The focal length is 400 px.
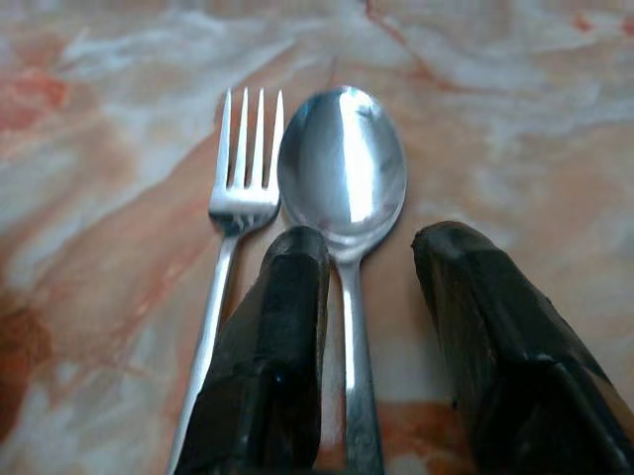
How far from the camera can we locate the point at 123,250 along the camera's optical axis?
0.128 metres

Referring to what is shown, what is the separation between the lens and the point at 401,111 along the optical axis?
0.546ft

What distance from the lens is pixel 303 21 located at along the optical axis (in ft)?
0.702

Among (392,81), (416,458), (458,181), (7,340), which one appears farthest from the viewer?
(392,81)

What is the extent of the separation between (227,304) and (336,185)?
0.048 m

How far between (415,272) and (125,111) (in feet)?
0.453

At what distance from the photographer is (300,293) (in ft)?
0.228

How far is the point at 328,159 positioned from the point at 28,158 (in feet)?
0.386

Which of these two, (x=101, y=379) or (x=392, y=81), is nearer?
(x=101, y=379)

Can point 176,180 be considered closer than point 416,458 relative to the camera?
No

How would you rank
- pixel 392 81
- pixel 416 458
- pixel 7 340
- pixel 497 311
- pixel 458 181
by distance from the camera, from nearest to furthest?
pixel 497 311 < pixel 416 458 < pixel 7 340 < pixel 458 181 < pixel 392 81

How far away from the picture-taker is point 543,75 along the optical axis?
0.184m

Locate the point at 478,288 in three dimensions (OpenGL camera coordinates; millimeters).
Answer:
(27, -9, -69)

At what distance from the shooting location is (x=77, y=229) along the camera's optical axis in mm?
133

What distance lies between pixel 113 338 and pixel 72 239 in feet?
0.135

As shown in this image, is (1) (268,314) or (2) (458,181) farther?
(2) (458,181)

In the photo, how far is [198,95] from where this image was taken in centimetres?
17.5

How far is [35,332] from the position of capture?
0.371ft

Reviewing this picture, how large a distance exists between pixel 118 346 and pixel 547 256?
129 mm

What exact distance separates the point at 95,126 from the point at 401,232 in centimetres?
13.2

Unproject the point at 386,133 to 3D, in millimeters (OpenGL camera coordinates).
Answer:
(23, 35, -136)

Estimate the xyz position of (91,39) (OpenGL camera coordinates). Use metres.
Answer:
(-0.117, 0.101, -0.204)

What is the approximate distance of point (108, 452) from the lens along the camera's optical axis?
0.095m
